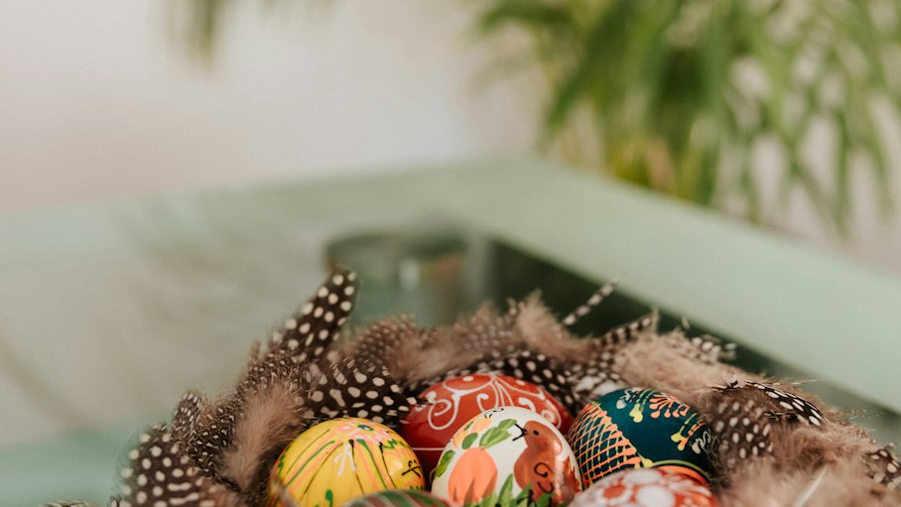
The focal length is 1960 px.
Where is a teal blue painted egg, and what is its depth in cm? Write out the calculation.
Position in the image: (638, 435)
Edge pixels: (569, 435), (711, 435)
Apparent span = 711 - 569 = 142 px
Actual span ≈ 4.7 cm
Distance = focal length × actual span / apparent span = 1960 × 4.7 / 142 = 64.9 cm
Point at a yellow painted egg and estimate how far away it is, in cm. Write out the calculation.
Position in the image: (341, 467)
Edge pixels: (270, 488), (408, 446)
Apparent span = √((408 - 270)² + (488 - 446)²) = 144 px
Actual span ≈ 4.7 cm
Distance = focal length × actual span / apparent span = 1960 × 4.7 / 144 = 64.0 cm
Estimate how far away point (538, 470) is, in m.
0.633
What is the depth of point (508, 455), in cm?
63.3
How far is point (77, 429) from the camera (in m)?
0.845
